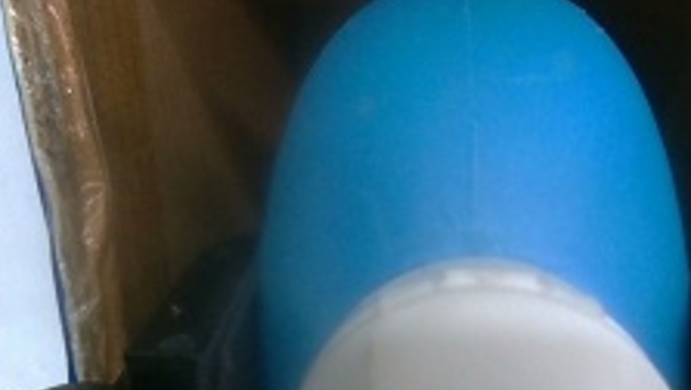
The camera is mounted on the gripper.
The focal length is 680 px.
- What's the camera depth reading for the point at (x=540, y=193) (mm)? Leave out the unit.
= 75
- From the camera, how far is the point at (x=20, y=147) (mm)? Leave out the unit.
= 263
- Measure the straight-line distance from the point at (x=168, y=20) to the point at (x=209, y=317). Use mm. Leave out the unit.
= 64
